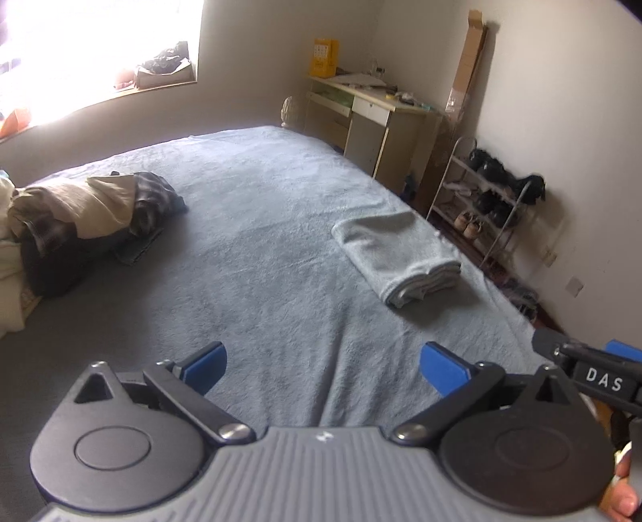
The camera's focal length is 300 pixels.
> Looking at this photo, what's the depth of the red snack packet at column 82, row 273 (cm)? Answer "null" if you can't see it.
null
> Can you see a blue-grey bed cover? (Y/N)
Y.
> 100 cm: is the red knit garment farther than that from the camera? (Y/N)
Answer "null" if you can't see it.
null
> Locate the folded light grey garment with one point. Answer "null" if you can't see it.
column 395, row 257
> How far into the scene is the point at column 351, row 51, counting from the camera (cm)?
Around 178.0 cm.
